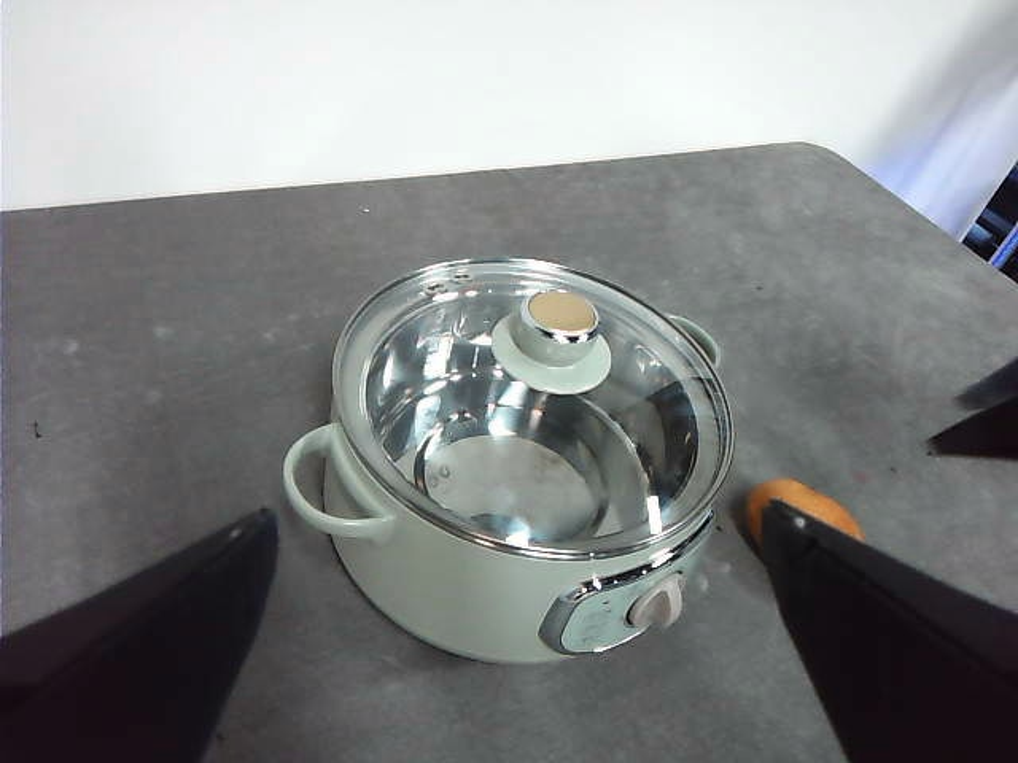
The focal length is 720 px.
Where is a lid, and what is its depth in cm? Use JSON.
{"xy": [535, 412], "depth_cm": 54.9}
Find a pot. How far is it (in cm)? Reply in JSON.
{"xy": [525, 445], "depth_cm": 54.6}
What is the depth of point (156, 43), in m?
0.625
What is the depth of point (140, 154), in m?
0.686
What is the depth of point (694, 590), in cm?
51.2
